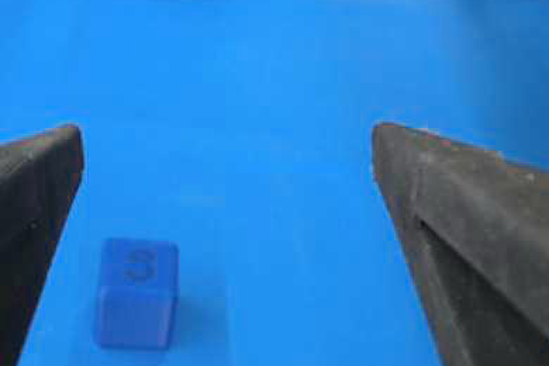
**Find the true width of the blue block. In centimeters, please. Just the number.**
3.6

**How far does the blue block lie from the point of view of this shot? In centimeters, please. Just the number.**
43.9

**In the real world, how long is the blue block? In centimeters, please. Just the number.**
5.1

